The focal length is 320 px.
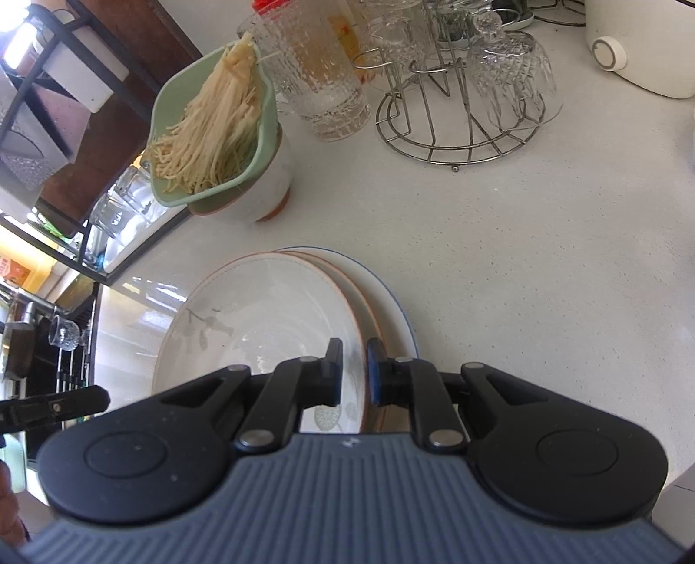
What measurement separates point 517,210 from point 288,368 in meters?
0.202

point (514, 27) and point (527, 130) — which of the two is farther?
point (514, 27)

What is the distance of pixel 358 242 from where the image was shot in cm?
26.0

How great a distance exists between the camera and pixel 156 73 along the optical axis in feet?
0.925

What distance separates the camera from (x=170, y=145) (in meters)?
0.254

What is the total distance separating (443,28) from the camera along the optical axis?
0.244 metres

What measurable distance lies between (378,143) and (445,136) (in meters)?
0.067

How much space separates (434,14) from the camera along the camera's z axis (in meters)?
0.216

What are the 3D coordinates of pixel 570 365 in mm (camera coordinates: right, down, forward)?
(135, 62, 158)

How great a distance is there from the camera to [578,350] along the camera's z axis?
0.159m

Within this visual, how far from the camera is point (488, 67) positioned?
182 millimetres

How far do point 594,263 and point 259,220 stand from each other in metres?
0.303

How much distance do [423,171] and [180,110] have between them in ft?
0.791

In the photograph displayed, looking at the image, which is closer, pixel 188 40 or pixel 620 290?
pixel 620 290

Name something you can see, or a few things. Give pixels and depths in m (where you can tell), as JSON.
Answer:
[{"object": "top plate", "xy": [269, 313], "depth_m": 0.195}, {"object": "sink", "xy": [44, 347]}]

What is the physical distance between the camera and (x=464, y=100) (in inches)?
10.85

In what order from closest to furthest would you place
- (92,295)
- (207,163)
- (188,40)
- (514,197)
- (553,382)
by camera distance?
(553,382)
(514,197)
(207,163)
(188,40)
(92,295)

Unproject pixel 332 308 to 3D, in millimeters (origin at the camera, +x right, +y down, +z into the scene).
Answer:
(-10, 23, 168)
